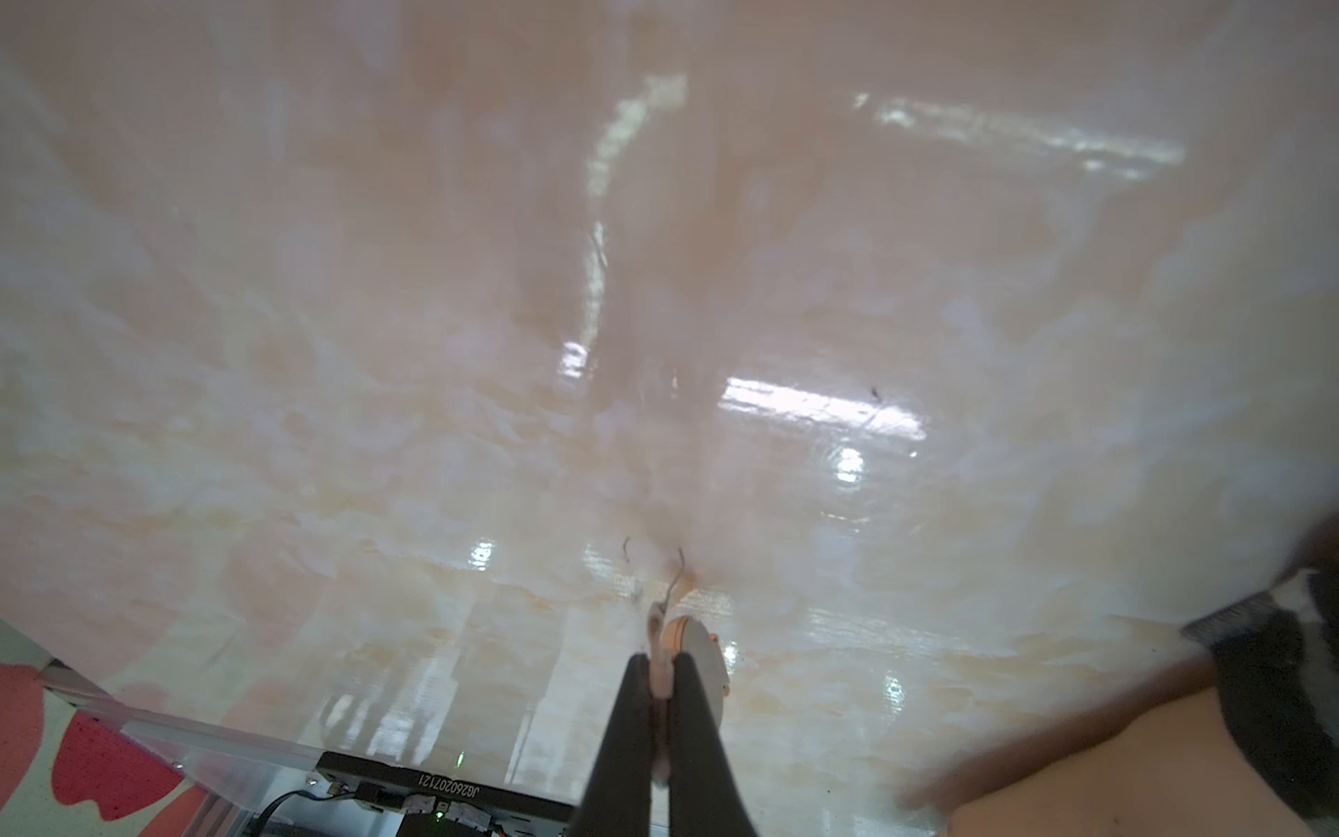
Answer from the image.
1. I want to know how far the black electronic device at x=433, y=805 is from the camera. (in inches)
13.6
